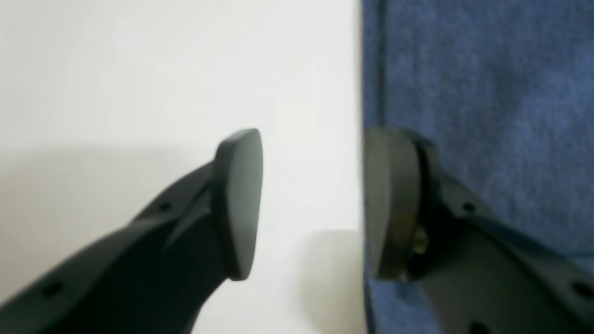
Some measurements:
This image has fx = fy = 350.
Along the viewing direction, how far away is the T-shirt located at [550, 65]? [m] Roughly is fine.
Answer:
The depth is 0.16 m.
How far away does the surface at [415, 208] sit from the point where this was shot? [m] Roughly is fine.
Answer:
0.08 m, roughly.
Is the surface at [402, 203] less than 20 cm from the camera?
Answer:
Yes.
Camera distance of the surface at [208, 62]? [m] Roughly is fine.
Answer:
Approximately 0.19 m.
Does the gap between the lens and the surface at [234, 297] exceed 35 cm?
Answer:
No.
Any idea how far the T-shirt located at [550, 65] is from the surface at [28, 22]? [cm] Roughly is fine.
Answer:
Straight line: 28 cm.
